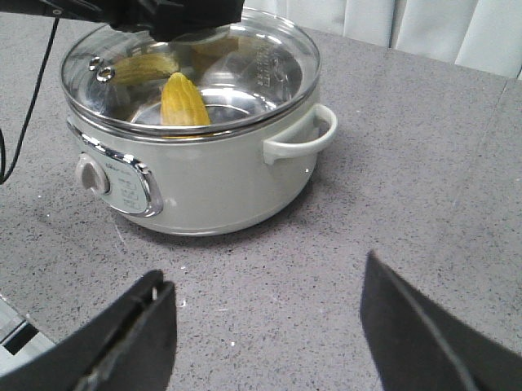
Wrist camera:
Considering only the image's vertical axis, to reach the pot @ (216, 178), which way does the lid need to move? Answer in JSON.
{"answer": "down"}
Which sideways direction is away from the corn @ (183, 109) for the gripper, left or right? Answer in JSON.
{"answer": "right"}
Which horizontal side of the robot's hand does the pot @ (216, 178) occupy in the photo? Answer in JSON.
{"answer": "left"}
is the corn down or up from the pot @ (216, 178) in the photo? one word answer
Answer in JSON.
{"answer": "up"}
